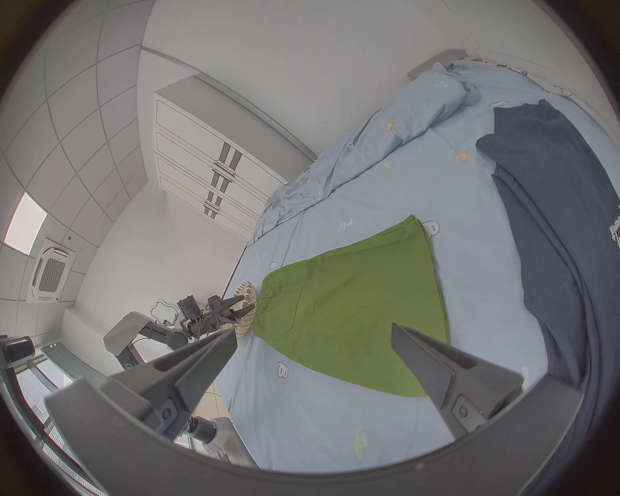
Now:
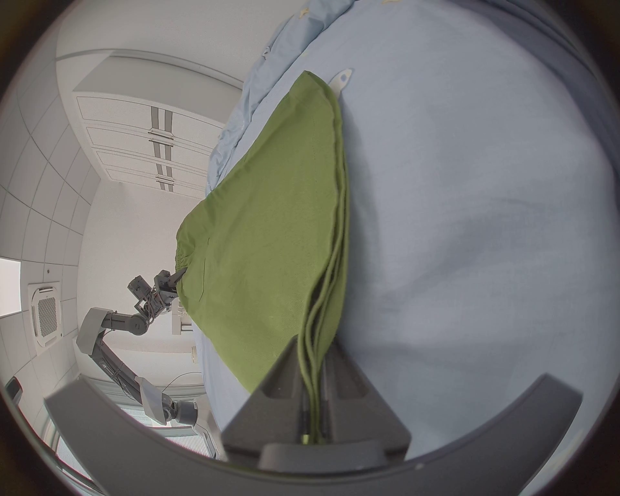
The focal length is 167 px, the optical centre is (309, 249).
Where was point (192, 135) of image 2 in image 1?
[252, 180]
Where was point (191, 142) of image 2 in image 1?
[250, 185]
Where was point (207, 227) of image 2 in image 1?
[303, 278]
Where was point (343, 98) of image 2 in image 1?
[432, 240]
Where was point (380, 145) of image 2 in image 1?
[449, 274]
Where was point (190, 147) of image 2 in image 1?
[247, 188]
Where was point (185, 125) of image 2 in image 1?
[250, 169]
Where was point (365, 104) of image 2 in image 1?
[443, 250]
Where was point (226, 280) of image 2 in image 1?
[339, 320]
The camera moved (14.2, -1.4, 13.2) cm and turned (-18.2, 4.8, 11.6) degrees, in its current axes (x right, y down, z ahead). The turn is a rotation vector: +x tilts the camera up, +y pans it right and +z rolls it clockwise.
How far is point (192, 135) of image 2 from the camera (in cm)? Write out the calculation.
In image 1: (252, 180)
Lens distortion: too large to triangulate
Estimated depth ≈ 102.5 cm
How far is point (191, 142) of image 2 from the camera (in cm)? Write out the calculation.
In image 1: (250, 185)
Lens distortion: too large to triangulate
Estimated depth ≈ 109.6 cm
